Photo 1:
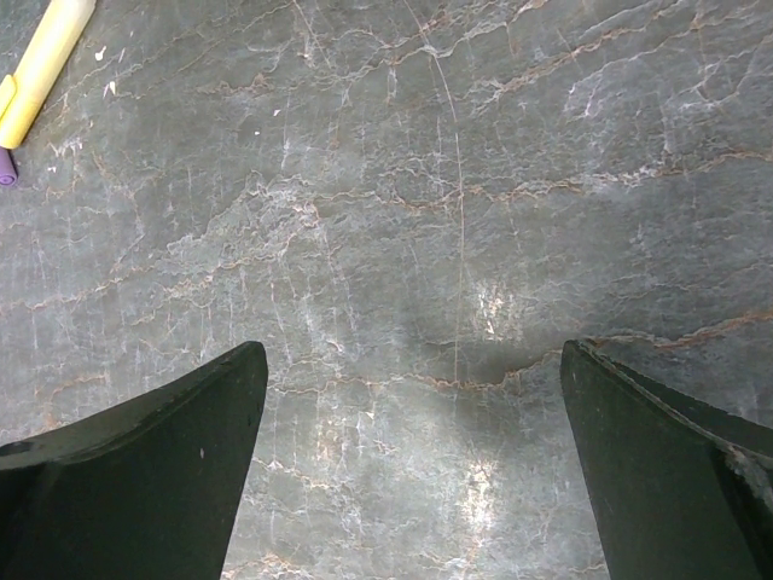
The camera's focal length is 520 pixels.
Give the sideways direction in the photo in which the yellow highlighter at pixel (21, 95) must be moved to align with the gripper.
right
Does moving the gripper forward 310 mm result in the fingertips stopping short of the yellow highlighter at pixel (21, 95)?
no
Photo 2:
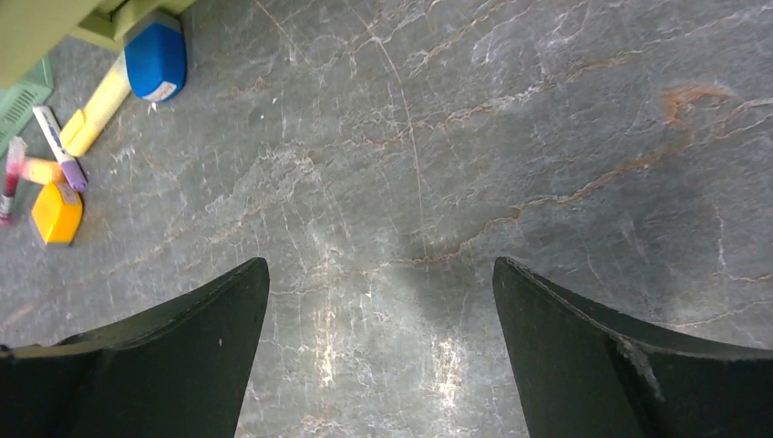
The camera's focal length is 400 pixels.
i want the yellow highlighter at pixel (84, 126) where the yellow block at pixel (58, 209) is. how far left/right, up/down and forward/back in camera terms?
left: 31 mm, down: 69 mm, forward: 11 mm
